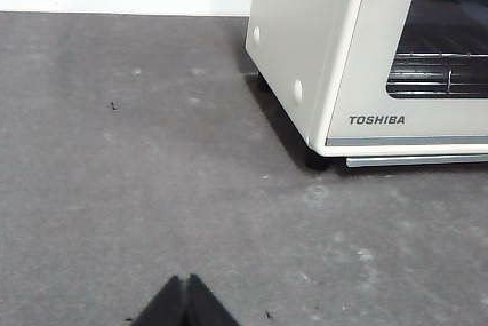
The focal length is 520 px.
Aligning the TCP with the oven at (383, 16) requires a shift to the right.
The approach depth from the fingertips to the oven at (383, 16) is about 8.9 inches.
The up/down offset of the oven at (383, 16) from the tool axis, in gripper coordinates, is 1.7 inches up.
